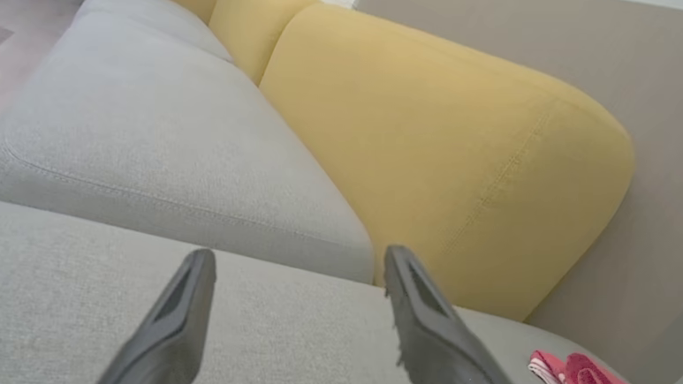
Input: The spot at 552,93 and the spot at 372,111: which of them is farther from the lens? Answer in a sentence.
Output: The more distant is the spot at 372,111.
Input: Guess how far the spot at 186,310 is from the lens. Use centimeters. Tell me briefly.
Output: Estimated at 8.2 cm.
Input: What depth would a depth sensor at the camera report for the spot at 30,9? Use centimeters. Tell me briefly.
Output: About 226.4 cm.
Input: Let me know the depth of the spot at 79,63. Use centimeters. Tell me briefly.
Output: Approximately 71.0 cm.
Input: How far is the spot at 154,131 from me, looking through this camera? Use centimeters. Answer in a sentence.
Output: The camera is 57.3 cm from the spot at 154,131.
